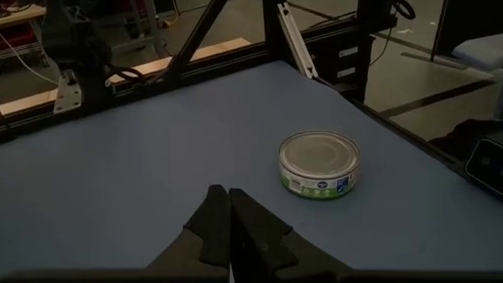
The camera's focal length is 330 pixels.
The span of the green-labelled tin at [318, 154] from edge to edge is 7.8 centimeters.
